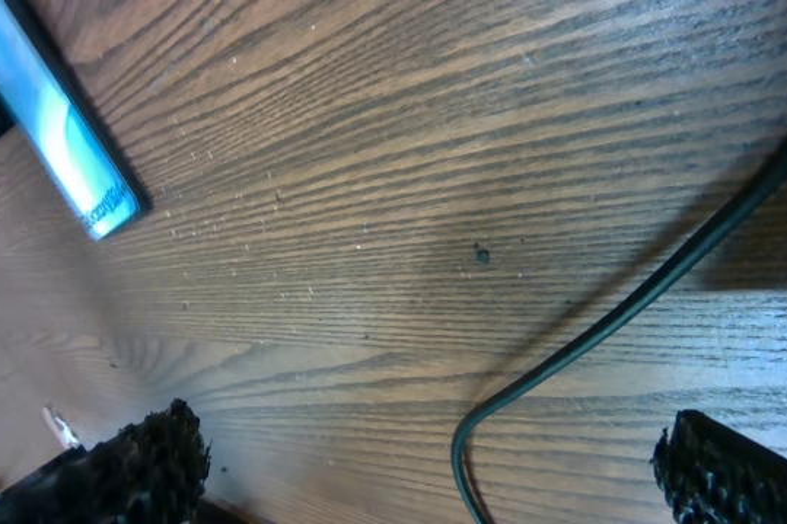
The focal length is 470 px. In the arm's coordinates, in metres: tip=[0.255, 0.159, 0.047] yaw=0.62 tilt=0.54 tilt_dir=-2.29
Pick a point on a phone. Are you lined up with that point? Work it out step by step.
Phone: at (28, 72)
Where the gripper would land: (543, 291)
Offset right in the picture ≈ -0.265 m
Offset up in the picture ≈ 0.038 m
Picture right, in the arm's axes = (cos(yaw), sin(yaw)) = (cos(0.62), sin(0.62)) = (0.814, 0.581)
Picture up, in the arm's axes = (-sin(yaw), cos(yaw)) = (-0.581, 0.814)
Move = offset right · picture right + offset up · picture up = -0.265 · (0.814, 0.581) + 0.038 · (-0.581, 0.814) = (-0.238, -0.123) m
Goal = tip + move = (0.255, 0.159) + (-0.238, -0.123) = (0.017, 0.036) m
Length of the move = √((-0.238)² + (-0.123)²) = 0.268 m
Lined up (within 0.02 m)? 0.268 ≥ 0.02, so no
